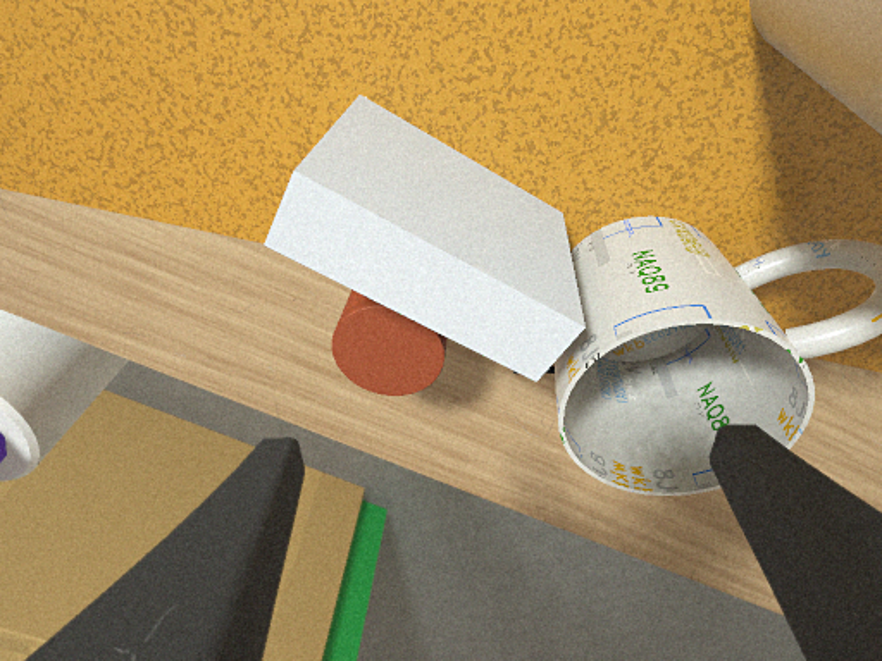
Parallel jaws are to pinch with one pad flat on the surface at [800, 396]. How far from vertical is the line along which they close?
88 deg
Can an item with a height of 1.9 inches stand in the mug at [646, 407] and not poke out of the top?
yes
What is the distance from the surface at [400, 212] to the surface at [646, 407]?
5.4 inches
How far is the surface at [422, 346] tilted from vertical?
90 deg
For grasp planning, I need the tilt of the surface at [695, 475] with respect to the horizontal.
89 deg
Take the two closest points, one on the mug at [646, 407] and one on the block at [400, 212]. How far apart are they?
0.4 inches
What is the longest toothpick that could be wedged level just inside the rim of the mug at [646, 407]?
2.8 inches
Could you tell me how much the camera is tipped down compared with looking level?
54 deg
